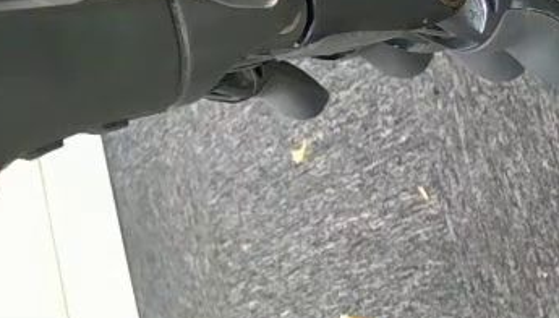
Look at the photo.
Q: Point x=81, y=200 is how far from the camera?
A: 54.0in
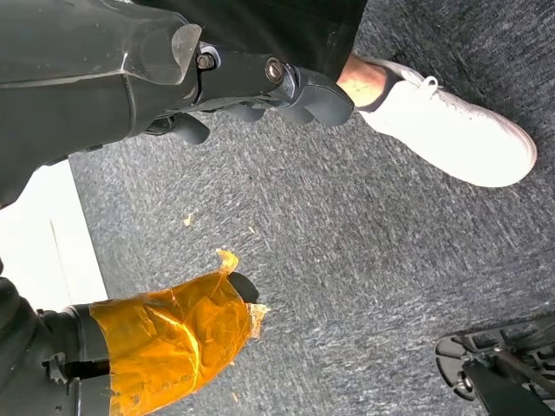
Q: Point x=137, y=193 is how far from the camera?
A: 42.2in
